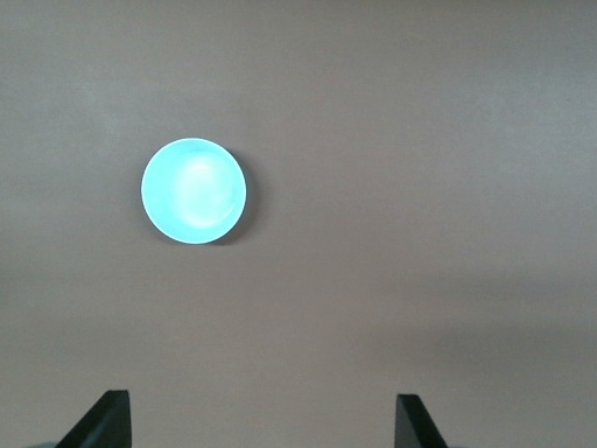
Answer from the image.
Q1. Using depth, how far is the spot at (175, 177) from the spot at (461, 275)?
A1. 37.3 centimetres.

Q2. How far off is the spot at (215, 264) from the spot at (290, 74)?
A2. 24.9 centimetres.

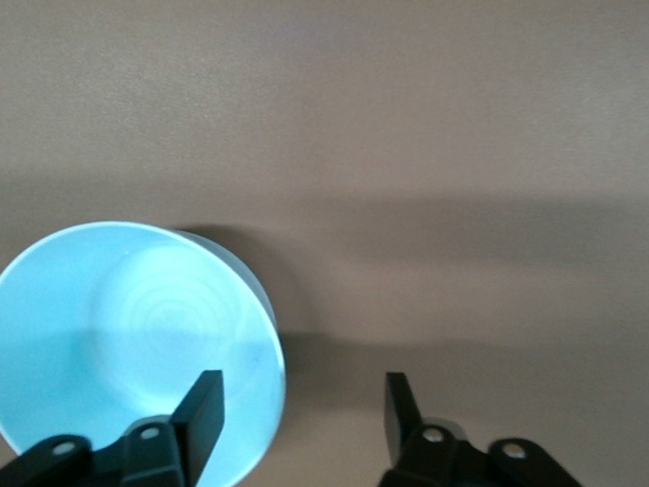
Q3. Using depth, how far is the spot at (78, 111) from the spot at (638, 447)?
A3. 30.7 centimetres.

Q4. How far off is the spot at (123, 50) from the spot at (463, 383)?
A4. 21.6 centimetres.

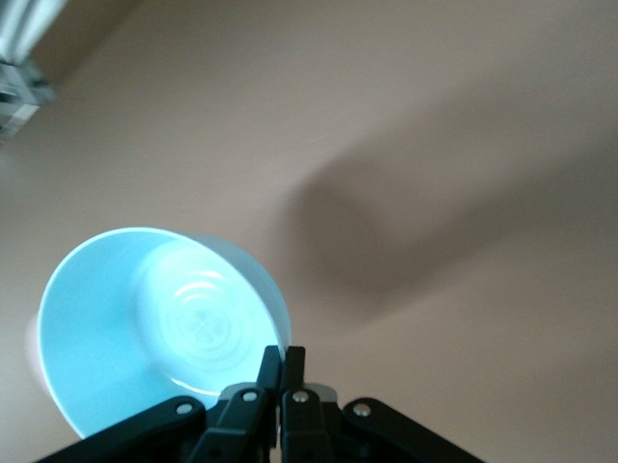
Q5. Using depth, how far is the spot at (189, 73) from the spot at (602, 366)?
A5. 36.3 centimetres.

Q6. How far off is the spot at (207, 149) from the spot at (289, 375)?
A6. 21.4 centimetres.

